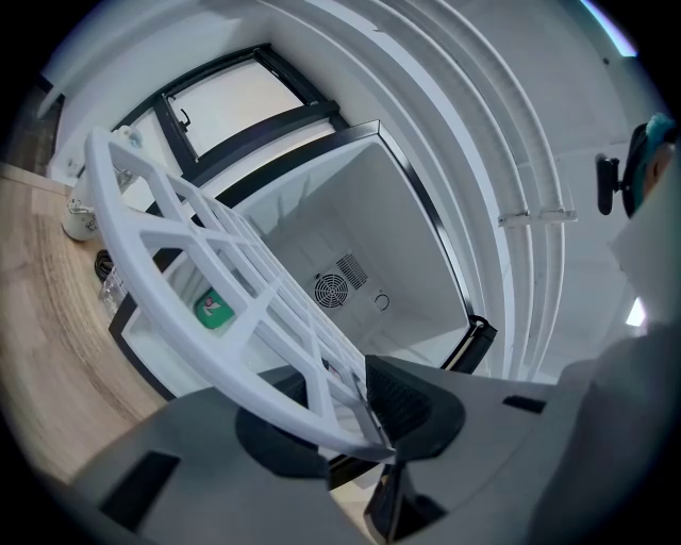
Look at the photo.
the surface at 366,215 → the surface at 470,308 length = 273 millimetres
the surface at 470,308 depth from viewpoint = 258 millimetres
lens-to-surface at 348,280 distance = 394 millimetres
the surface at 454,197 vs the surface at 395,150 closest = the surface at 395,150
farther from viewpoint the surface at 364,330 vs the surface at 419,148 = the surface at 419,148
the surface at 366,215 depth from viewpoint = 299 millimetres
